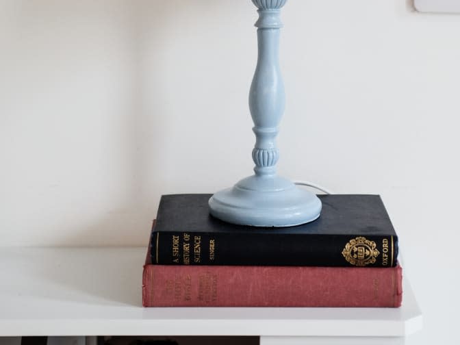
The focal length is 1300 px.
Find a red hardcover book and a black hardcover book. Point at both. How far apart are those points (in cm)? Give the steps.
Red hardcover book: pixel (271, 285), depth ≈ 102.2 cm
Black hardcover book: pixel (276, 246), depth ≈ 102.0 cm
Gap across the image ≈ 3.1 cm
Depth gap = 102.2 - 102.0 = 0.2 cm
Distance = √(gap across the image² + depth gap²) = √(3.1² + 0.2²) = 3.1 cm
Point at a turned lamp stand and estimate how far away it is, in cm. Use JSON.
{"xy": [267, 118], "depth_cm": 107.2}
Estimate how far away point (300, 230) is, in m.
1.034
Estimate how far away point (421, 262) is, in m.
1.200
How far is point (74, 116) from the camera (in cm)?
117.5
